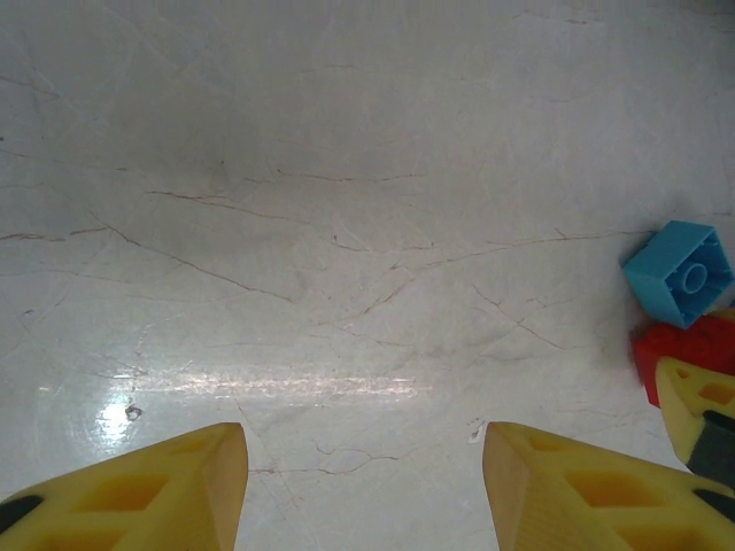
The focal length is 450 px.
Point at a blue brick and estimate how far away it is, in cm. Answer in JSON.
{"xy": [680, 273], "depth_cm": 18.4}
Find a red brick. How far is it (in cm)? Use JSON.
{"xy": [687, 350], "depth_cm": 19.3}
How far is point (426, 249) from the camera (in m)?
0.17
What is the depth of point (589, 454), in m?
0.07
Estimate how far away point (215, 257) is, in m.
0.14
